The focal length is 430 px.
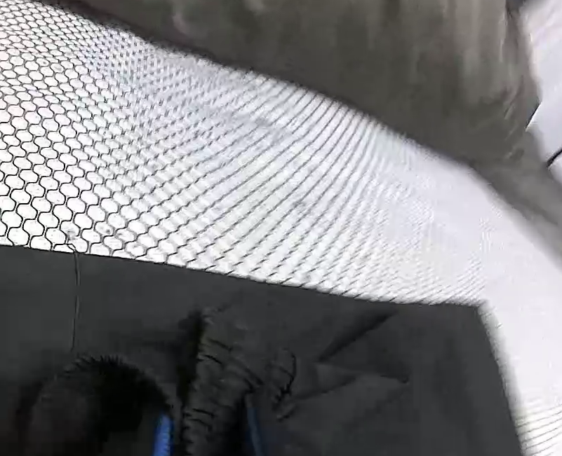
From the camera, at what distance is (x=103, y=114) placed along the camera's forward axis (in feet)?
0.824

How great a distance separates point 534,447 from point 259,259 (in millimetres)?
358

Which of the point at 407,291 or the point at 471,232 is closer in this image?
the point at 407,291

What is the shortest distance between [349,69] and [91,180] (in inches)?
11.61

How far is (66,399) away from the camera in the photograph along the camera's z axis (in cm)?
12.5

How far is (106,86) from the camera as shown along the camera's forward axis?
0.884 feet

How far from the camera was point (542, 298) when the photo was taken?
1.858 feet

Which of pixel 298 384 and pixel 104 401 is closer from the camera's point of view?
pixel 104 401

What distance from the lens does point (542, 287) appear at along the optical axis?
0.590 meters

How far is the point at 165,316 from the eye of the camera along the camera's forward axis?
17.6 centimetres

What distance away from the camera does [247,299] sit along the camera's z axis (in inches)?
8.19

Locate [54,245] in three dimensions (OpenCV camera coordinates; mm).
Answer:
(-104, 6, 180)

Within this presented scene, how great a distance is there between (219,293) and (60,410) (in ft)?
0.315

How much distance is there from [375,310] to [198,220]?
0.118 metres

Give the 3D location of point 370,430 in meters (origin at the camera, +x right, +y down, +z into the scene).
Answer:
(0.049, 0.100, 0.198)

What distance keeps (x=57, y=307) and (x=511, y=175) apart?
0.699m

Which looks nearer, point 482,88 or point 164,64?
point 164,64

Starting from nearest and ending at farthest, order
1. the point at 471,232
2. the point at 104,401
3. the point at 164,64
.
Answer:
1. the point at 104,401
2. the point at 164,64
3. the point at 471,232

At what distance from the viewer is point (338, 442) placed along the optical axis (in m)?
0.185

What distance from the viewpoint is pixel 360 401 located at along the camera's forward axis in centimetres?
19.9

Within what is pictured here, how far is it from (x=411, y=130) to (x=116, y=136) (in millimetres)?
368

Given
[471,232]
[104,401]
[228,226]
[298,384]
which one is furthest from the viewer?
[471,232]

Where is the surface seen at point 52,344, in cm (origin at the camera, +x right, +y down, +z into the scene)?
(-8.5, 4.2, 14.0)
